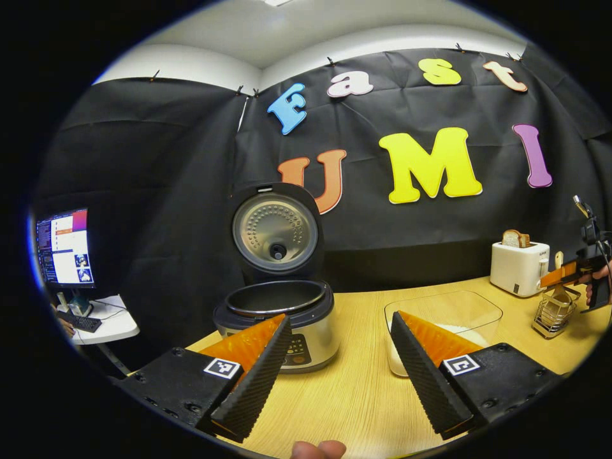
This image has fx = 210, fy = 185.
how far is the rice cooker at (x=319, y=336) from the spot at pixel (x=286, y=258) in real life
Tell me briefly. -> I'd say 22.7 cm.
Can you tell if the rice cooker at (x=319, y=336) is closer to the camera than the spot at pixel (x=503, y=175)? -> Yes.
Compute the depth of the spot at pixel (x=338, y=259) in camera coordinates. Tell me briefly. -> Roughly 71.8 cm from the viewpoint.
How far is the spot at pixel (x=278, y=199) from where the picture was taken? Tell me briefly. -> Estimated at 40.3 cm.
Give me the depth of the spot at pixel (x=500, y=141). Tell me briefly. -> About 37.7 cm from the camera.
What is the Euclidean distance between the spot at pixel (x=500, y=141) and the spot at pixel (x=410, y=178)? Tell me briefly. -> Around 39.9 cm, point to point.
